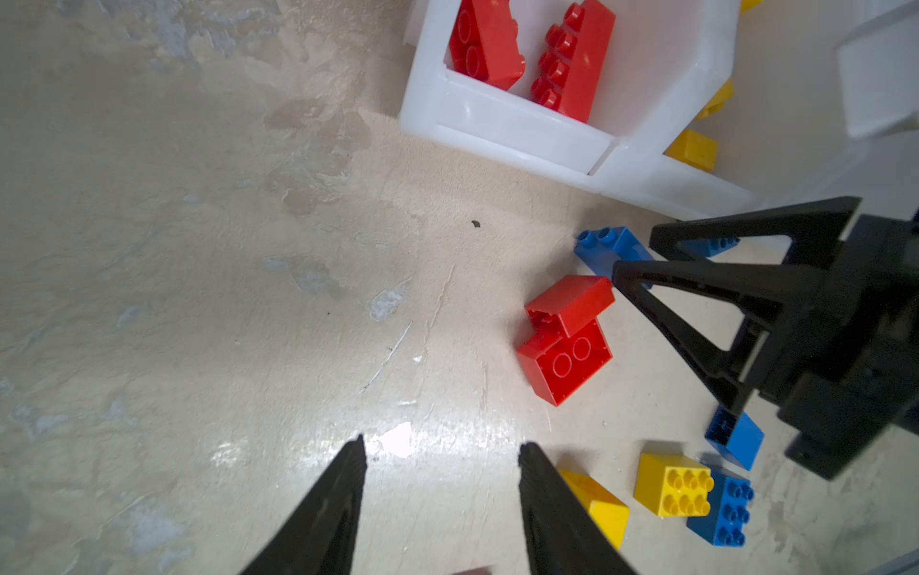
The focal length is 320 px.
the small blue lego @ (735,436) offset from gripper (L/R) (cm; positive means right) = 22
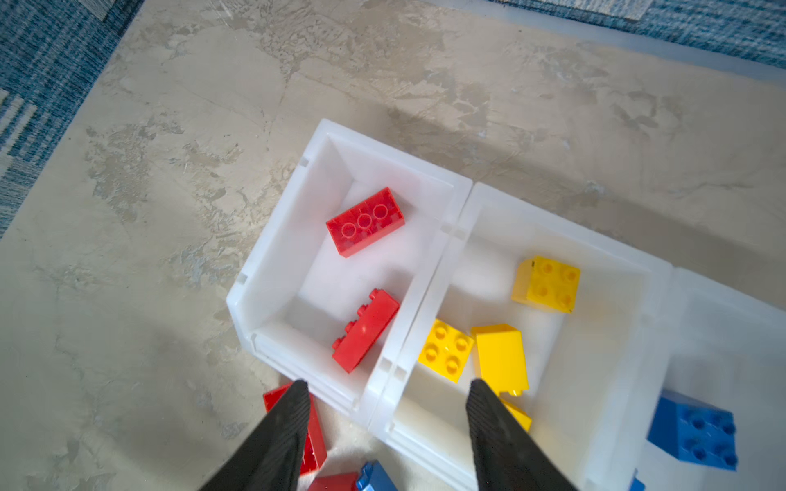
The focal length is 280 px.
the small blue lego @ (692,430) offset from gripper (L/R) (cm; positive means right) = 19
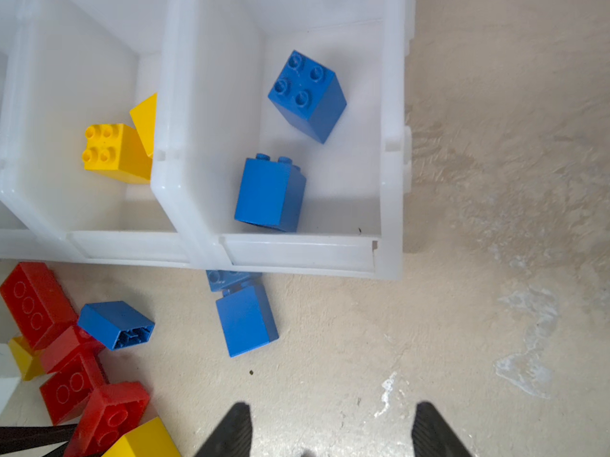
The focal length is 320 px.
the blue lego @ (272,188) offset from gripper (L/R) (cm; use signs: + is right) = -4
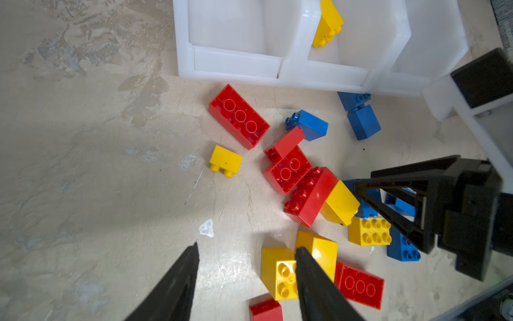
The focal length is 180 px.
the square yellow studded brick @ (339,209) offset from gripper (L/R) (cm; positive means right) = 10
